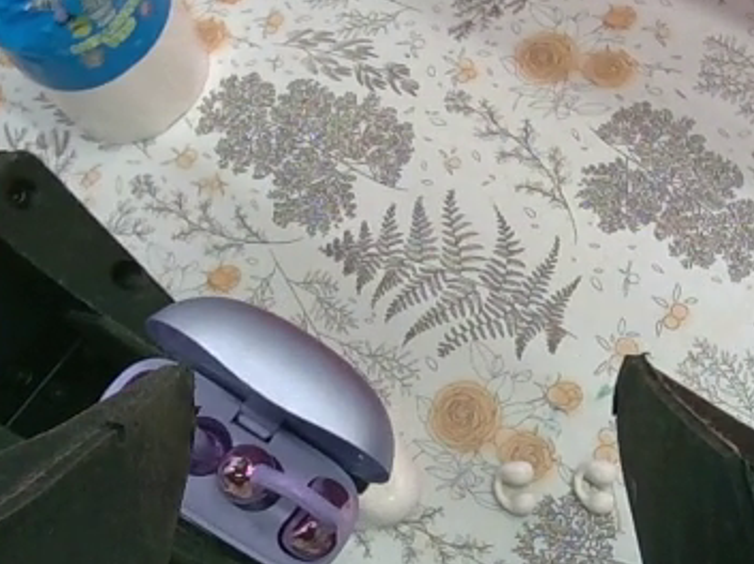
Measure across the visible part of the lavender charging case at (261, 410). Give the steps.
Actual size ≈ 4.8 cm
Edges: (192, 523), (307, 335)
Size in pixels = √((307 - 192)² + (523 - 335)²) = 220 px
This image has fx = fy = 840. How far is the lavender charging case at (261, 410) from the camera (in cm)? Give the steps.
Depth = focal length × actual size / size in pixels = 840 × 4.8 / 220 = 18.3 cm
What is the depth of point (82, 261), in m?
0.212
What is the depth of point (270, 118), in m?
0.561
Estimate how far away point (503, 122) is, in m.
0.531
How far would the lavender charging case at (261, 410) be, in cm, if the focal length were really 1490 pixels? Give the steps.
Depth = focal length × actual size / size in pixels = 1490 × 4.8 / 220 = 32.5 cm
